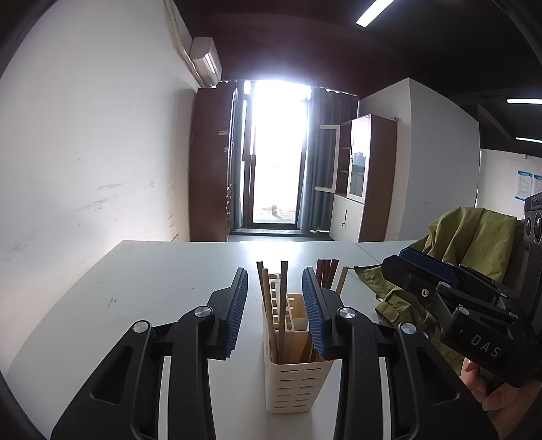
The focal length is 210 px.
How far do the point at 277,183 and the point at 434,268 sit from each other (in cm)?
325.9

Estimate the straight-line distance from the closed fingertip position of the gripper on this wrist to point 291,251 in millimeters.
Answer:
735

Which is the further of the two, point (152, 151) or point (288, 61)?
point (288, 61)

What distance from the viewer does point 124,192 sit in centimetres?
88.1

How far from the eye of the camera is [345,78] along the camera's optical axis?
242.3 cm

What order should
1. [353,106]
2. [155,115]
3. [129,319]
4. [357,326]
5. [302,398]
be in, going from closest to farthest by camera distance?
[357,326] < [302,398] < [129,319] < [155,115] < [353,106]

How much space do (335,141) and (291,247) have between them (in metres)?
2.440

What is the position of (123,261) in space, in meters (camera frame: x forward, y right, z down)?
(0.641, -0.584, 0.144)

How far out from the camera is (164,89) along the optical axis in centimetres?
112.6

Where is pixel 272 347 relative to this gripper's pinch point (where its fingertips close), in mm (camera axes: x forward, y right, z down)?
(88, -3, 114)

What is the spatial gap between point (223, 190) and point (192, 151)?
0.546 meters

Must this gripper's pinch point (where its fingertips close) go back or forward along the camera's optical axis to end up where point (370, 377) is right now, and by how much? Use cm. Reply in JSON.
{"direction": "back", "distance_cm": 8.3}

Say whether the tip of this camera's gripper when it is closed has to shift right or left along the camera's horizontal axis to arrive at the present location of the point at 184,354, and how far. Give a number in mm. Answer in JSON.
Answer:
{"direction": "left", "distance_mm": 31}

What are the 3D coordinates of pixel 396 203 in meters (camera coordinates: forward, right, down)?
(2.104, 1.404, -0.235)

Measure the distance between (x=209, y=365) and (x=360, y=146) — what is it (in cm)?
250.8

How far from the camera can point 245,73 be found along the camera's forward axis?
2.402 metres

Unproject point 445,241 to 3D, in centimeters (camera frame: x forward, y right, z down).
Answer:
(45.8, 50.2, 5.1)

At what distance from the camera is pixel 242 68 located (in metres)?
2.308

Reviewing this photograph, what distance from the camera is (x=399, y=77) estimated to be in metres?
1.820

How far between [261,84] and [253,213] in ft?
7.028

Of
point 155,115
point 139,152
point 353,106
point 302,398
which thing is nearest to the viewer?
point 302,398

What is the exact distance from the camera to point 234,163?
2.937 m

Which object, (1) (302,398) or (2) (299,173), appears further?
(2) (299,173)

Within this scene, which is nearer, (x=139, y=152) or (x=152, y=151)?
(x=139, y=152)

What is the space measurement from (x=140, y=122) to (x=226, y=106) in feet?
3.893

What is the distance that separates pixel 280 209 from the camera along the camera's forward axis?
345.2cm

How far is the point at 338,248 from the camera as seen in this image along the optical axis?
901 millimetres
